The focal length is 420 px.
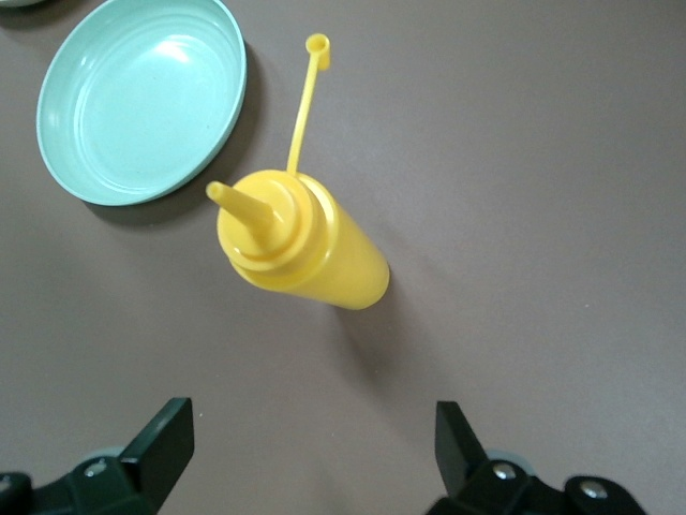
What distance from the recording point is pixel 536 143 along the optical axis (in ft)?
0.909

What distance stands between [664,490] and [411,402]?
141mm

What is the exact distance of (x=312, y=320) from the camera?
291mm

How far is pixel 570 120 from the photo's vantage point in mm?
274

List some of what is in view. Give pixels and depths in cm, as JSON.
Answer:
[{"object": "mint plate", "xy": [138, 103], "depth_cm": 36.3}, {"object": "bottle", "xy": [299, 239], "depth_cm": 14.4}]

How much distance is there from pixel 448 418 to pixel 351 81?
0.879ft

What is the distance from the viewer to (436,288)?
274 mm

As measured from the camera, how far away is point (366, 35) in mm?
325

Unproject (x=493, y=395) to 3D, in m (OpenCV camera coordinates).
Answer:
(0.091, 0.084, 0.253)

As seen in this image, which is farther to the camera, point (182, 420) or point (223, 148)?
point (223, 148)

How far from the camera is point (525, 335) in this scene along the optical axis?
0.256 meters

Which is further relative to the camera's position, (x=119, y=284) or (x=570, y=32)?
(x=119, y=284)

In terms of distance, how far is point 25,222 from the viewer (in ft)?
1.221

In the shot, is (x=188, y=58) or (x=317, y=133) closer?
(x=317, y=133)

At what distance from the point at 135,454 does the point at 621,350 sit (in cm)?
25.5

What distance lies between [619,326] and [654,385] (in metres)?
0.036

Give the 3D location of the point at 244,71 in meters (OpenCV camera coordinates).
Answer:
(-0.077, -0.144, 0.317)

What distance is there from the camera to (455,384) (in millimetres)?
260
